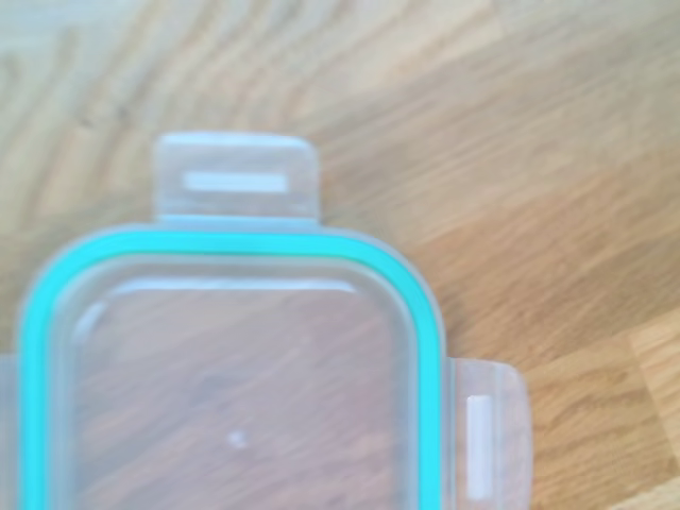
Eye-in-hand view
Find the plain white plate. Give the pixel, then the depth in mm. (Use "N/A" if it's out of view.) N/A
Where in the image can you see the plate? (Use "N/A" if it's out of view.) N/A
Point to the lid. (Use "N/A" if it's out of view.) <228, 371>
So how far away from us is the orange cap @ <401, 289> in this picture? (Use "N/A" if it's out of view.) N/A
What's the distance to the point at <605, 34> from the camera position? 212 mm
